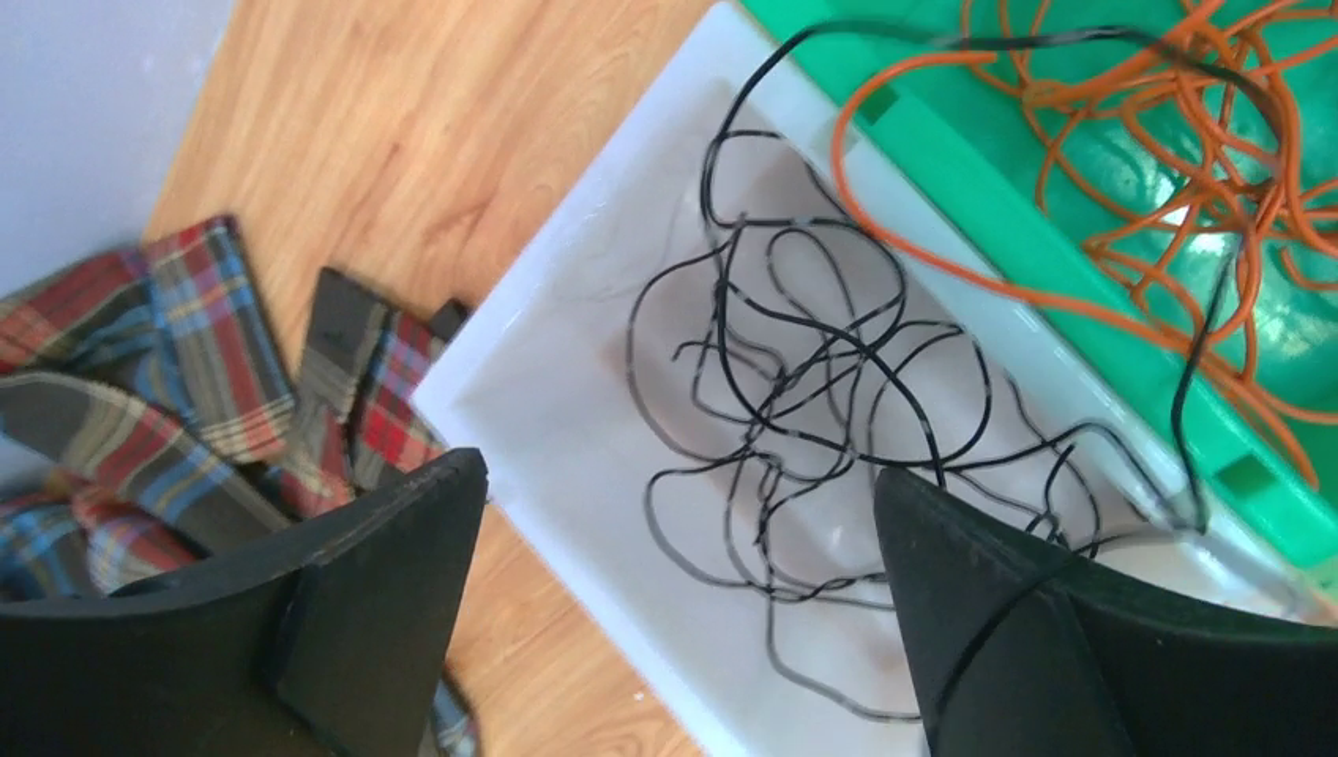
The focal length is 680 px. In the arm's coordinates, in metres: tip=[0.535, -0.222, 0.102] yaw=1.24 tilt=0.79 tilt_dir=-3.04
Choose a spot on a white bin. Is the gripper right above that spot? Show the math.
White bin: at (538, 396)
Going straight down, the gripper lands at: (773, 406)
Error right in the picture ~ -0.051 m
Error up in the picture ~ 0.008 m
Picture right, in the arm's axes = (cos(yaw), sin(yaw)) = (cos(1.24), sin(1.24)) = (0.325, 0.946)
Picture up, in the arm's axes = (-sin(yaw), cos(yaw)) = (-0.946, 0.325)
Move = error right * picture right + error up * picture up = -0.051 * (0.325, 0.946) + 0.008 * (-0.946, 0.325) = (-0.024, -0.046) m
Target = tip + move = (0.535, -0.222) + (-0.024, -0.046) = (0.511, -0.268) m
Length of the move = sqrt((-0.024)**2 + (-0.046)**2) = 0.052 m
Lined up (within 0.02 m)? 0.052 >= 0.02, so no
